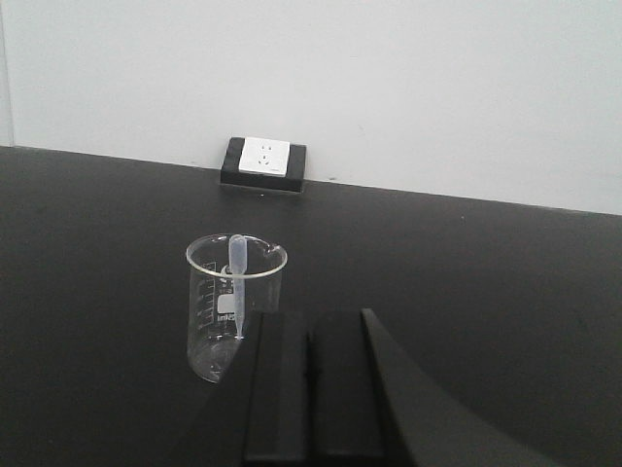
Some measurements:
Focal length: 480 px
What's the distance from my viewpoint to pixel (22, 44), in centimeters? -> The camera is 86.2cm from pixel (22, 44).
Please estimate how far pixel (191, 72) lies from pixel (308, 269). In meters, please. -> Looks like 0.494m.
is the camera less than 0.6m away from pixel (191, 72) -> no
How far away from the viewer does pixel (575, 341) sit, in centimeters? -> Somewhere near 47.8cm.
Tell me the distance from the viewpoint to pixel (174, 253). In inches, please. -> 22.2in.
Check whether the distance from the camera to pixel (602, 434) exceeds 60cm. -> no
